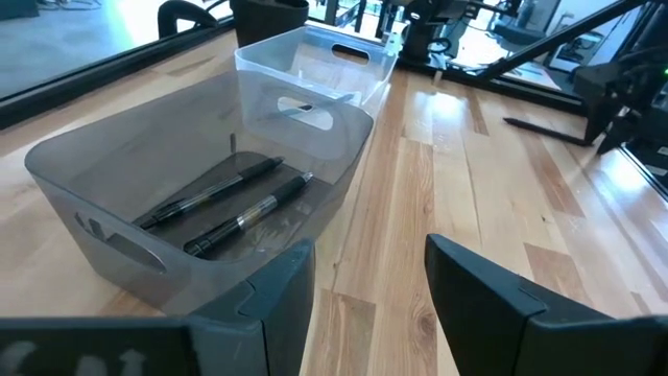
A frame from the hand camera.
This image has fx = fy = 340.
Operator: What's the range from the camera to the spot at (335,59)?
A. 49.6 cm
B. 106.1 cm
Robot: A
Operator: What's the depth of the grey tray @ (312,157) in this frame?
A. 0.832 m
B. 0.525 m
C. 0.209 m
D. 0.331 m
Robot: D
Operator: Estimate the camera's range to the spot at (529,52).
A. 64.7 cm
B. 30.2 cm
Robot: A
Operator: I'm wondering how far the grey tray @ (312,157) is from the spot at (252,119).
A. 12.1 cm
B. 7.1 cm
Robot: B
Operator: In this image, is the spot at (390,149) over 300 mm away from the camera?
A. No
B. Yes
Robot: B
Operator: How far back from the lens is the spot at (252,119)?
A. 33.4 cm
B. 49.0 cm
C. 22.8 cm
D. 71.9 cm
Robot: A
